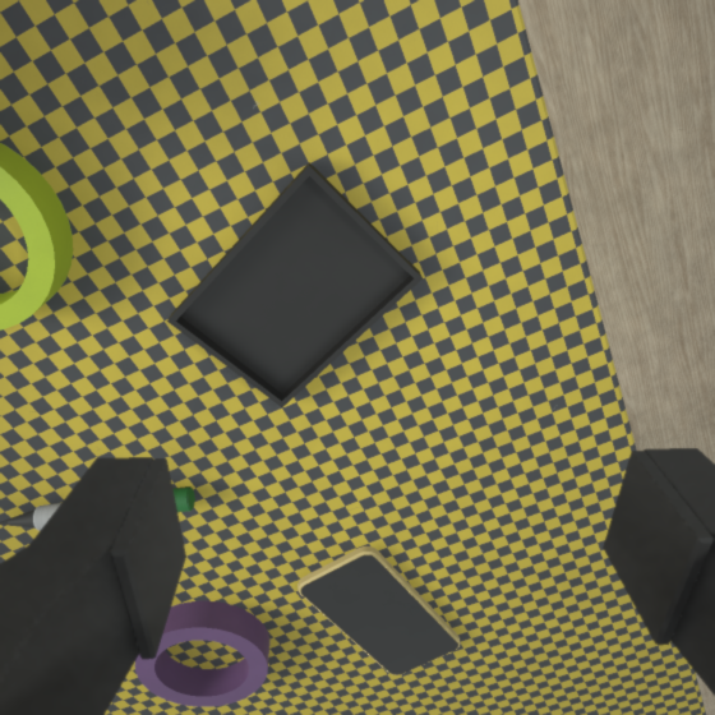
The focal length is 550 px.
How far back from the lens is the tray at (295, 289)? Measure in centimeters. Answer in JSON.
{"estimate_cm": 32.2}
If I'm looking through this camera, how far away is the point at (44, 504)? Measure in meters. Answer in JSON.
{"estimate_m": 0.392}
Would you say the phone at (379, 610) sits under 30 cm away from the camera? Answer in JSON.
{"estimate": false}
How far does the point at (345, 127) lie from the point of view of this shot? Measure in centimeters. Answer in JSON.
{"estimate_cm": 28.5}
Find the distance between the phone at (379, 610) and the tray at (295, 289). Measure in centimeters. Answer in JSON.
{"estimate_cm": 28.7}
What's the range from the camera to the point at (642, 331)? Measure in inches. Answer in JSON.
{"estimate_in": 49.9}
